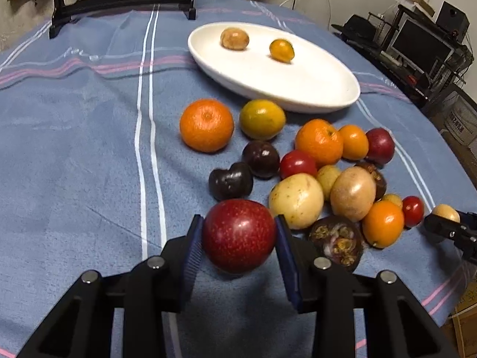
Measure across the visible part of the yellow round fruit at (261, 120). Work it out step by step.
Physical size ≈ 4.2 cm
Opposite edges: (239, 120), (285, 120)
Size in the image = 285 - 239 = 46 px
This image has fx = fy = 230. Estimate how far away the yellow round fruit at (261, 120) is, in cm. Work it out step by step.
Depth = focal length * physical size / size in the image = 230 * 4.2 / 46 = 21.0 cm
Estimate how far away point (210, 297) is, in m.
0.115
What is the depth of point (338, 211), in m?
0.154
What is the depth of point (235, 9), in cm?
51.9
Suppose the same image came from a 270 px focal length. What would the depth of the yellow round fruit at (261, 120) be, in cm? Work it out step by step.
Depth = focal length * physical size / size in the image = 270 * 4.2 / 46 = 24.7 cm
